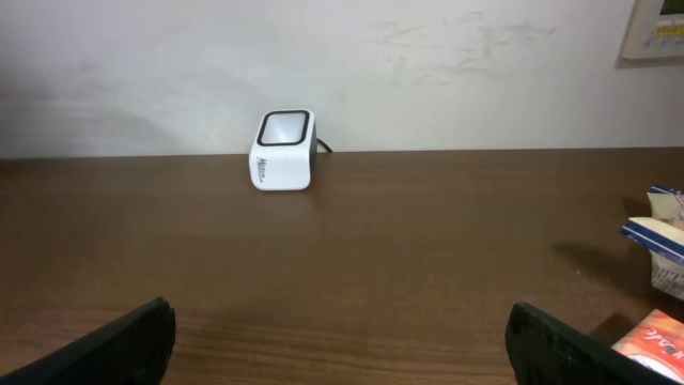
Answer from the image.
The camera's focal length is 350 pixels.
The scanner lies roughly 42 centimetres from the fingertips.
